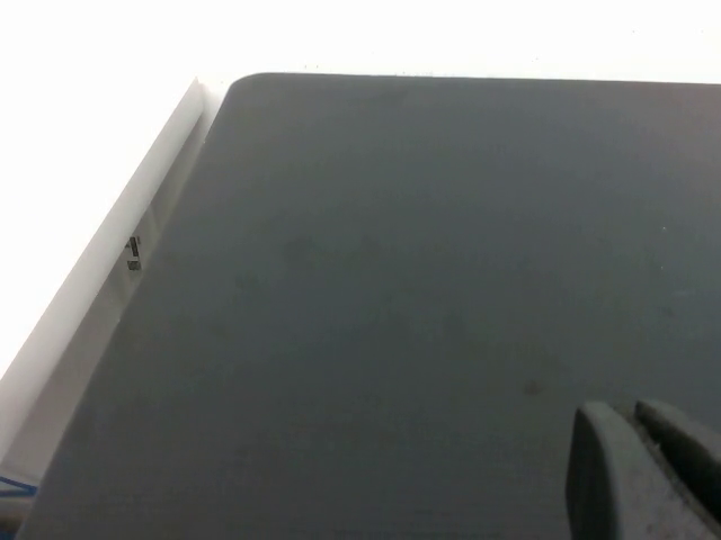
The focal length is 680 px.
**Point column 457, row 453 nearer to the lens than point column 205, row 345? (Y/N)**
Y

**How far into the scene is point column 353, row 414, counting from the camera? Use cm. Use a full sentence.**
Point column 353, row 414 lies at roughly 28.5 centimeters from the camera.

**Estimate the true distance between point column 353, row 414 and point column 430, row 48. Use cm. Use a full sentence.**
The estimated distance from point column 430, row 48 to point column 353, row 414 is 36.4 centimeters.

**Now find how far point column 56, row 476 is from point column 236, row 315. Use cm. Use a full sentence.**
A string stretched from point column 236, row 315 to point column 56, row 476 would measure 10.5 centimeters.

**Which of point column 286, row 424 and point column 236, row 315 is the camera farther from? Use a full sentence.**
Of point column 286, row 424 and point column 236, row 315, the one with the larger depth is point column 236, row 315.

